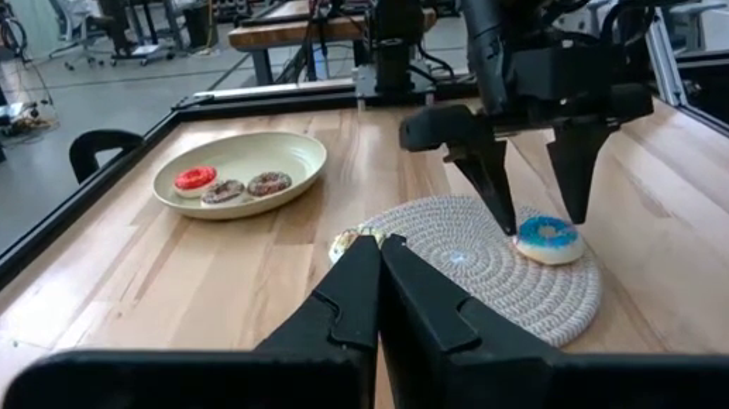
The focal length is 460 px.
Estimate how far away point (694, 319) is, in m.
0.302
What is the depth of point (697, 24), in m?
2.527
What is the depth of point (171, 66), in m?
4.722
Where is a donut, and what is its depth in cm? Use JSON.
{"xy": [550, 241], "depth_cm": 34.9}
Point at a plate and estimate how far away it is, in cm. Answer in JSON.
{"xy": [243, 155], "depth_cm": 61.1}
